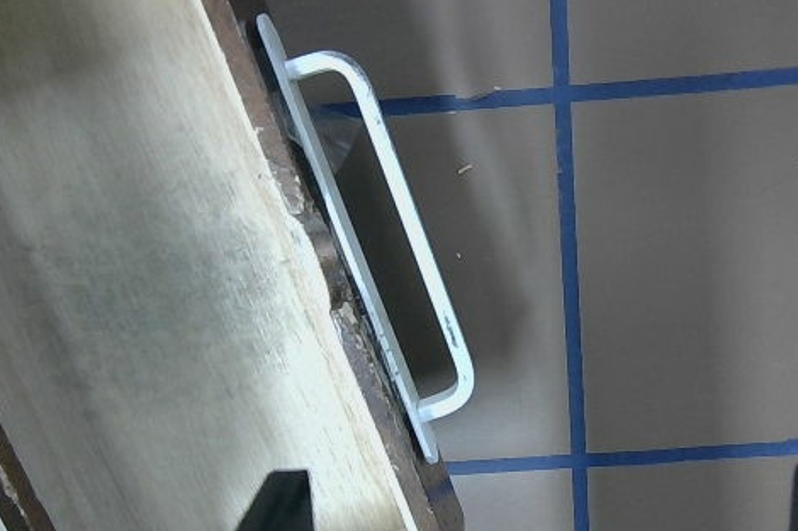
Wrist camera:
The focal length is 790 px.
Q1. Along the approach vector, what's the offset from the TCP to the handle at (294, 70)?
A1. Something like 17.6 centimetres.

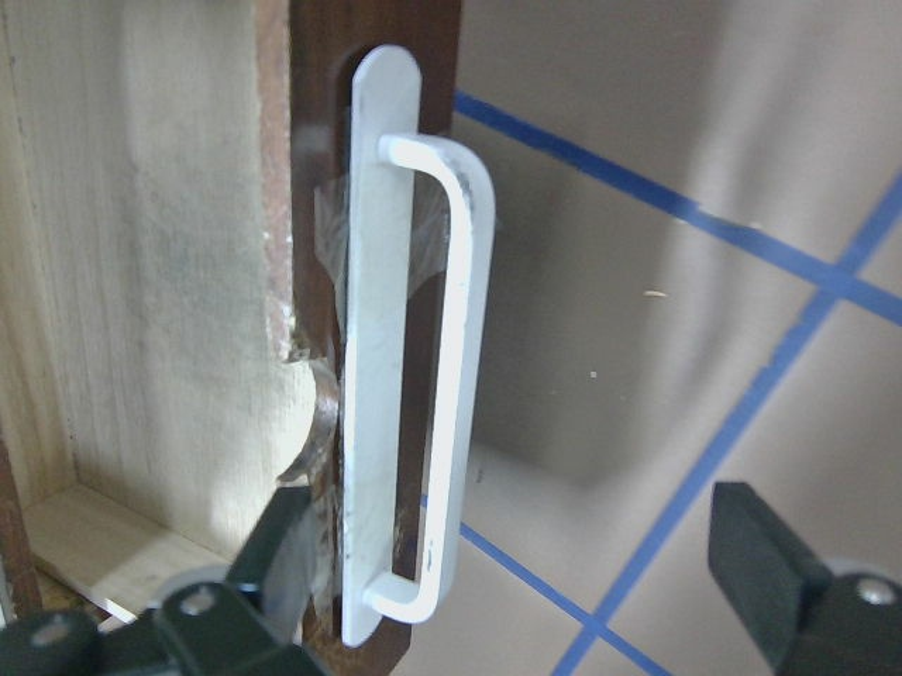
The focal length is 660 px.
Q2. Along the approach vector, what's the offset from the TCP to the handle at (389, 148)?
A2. Something like 2.6 centimetres.

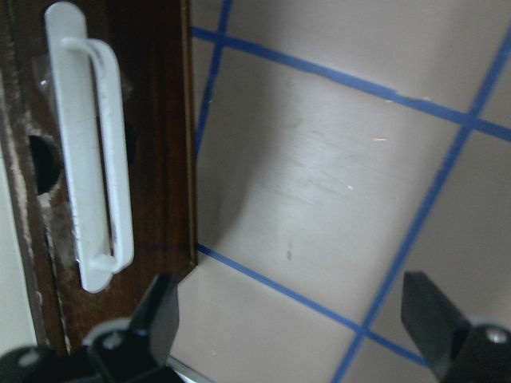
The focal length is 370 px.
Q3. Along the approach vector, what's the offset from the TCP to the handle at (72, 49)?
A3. Something like 9.7 centimetres.

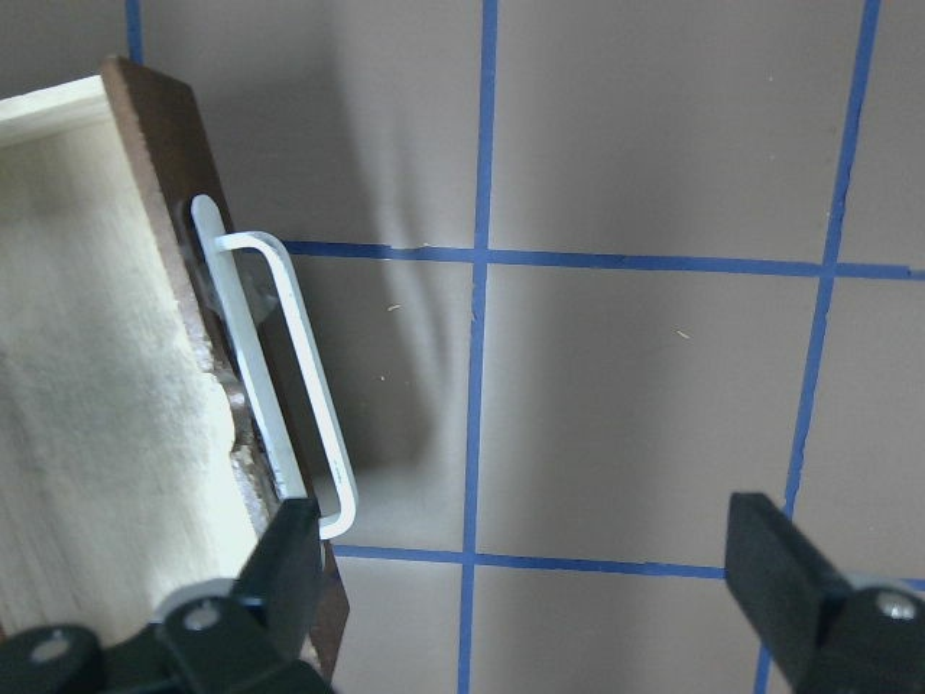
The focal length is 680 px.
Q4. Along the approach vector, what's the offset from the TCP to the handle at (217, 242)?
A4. Something like 17.1 centimetres.

